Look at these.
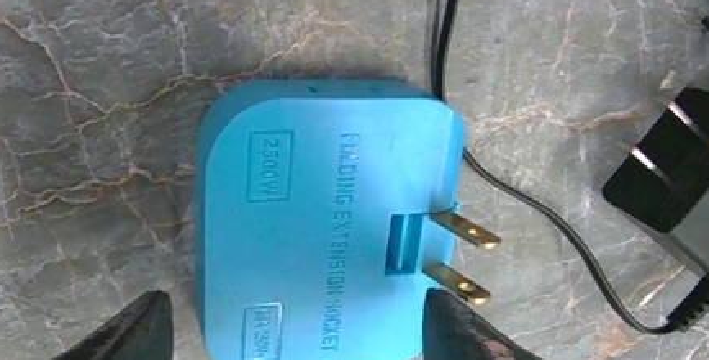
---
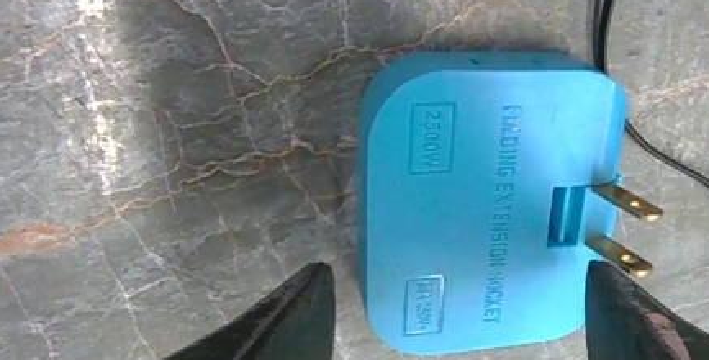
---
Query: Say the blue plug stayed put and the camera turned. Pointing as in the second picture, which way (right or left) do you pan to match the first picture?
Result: Right
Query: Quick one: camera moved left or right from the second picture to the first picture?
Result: Right
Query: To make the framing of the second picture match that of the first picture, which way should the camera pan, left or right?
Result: Right
